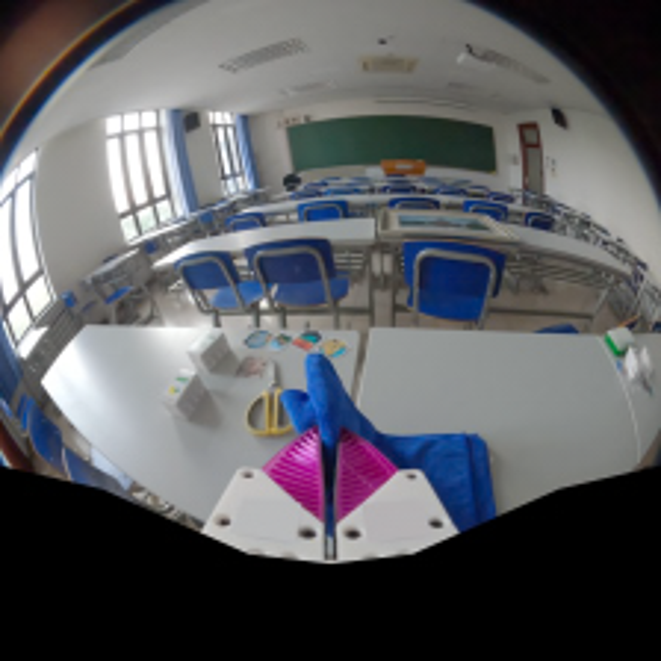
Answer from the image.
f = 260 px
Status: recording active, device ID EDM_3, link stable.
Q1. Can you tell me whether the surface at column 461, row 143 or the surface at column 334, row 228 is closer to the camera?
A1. surface at column 334, row 228

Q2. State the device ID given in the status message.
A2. The device ID is EDM_3.

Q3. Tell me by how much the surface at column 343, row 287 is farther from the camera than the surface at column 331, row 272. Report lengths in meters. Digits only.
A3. 0.215

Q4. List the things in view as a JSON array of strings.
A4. ["gripper", "blue cloth", "scissors", "small white boxes", "colourful flat pieces", "white tables", "blue chairs", "green chalkboard", "windows", "blue curtains", "door"]

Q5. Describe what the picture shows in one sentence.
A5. A gripper with magenta fingers holds a blue cloth over a white table with scissors and small boxes on it, in a classroom with rows of blue chairs and a green chalkboard.

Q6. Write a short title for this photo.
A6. Gripper holding blue cloth in a classroom

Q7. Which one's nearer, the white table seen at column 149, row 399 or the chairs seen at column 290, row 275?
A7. white table

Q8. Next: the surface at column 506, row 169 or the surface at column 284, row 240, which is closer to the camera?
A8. surface at column 284, row 240

